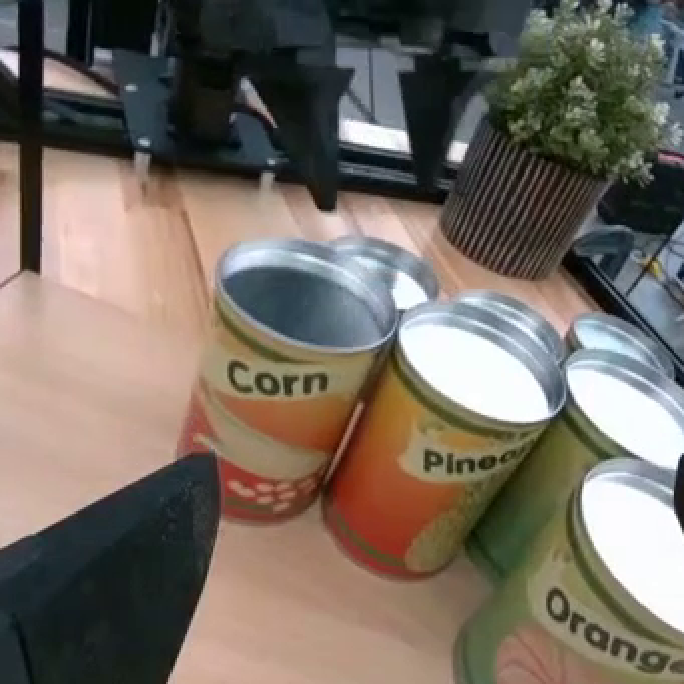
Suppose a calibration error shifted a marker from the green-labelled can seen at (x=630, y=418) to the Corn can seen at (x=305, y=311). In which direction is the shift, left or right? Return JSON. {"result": "left"}
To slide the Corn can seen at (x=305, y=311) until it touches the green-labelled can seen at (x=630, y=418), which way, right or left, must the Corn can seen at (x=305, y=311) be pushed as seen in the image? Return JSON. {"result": "right"}
